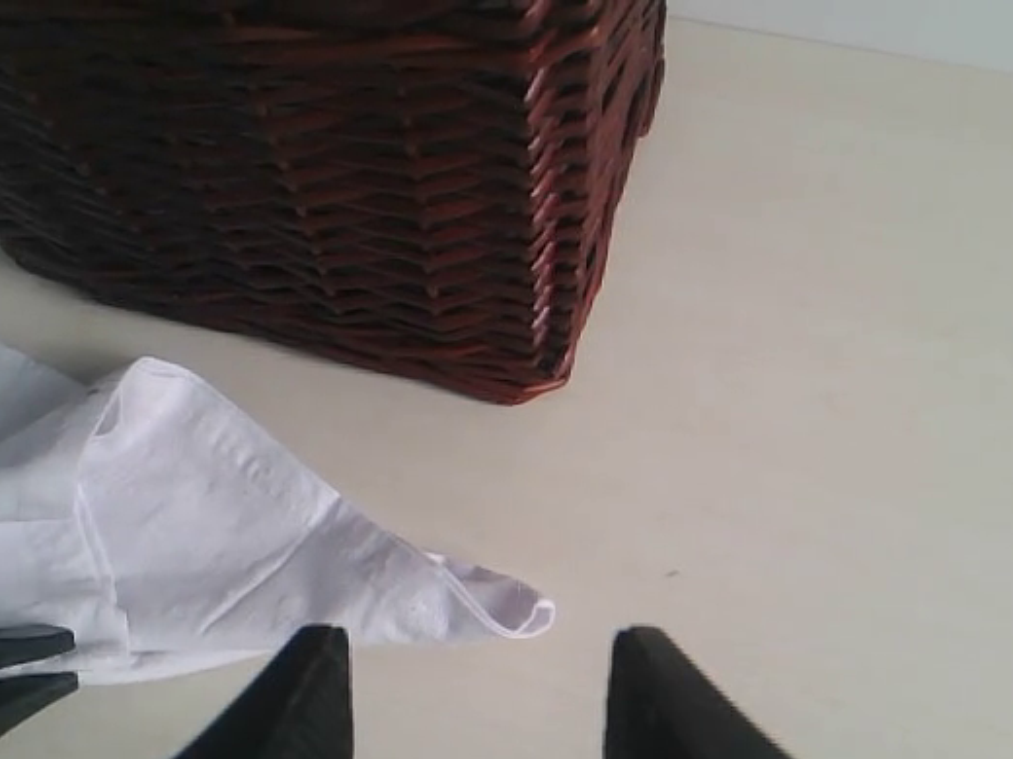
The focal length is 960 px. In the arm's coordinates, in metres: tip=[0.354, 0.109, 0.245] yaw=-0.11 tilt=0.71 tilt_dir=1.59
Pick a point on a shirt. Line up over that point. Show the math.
Shirt: at (149, 506)
Spot straight below the gripper: (539, 752)
Gap right in the picture ≈ -0.169 m
Gap up in the picture ≈ 0.100 m
Picture right, in the arm's axes = (cos(yaw), sin(yaw)) = (cos(-0.11), sin(-0.11)) = (0.994, -0.110)
Picture up, in the arm's axes = (-sin(yaw), cos(yaw)) = (0.110, 0.994)
Move = gap right × picture right + gap up × picture up = -0.169 × (0.994, -0.110) + 0.100 × (0.110, 0.994) = (-0.157, 0.118) m
Target = tip + move = (0.354, 0.109) + (-0.157, 0.118) = (0.197, 0.227) m
Distance to move = √((-0.157)² + 0.118²) = 0.196 m
Lined up to begin with (within 0.02 m)? 0.196 ≥ 0.02, so no
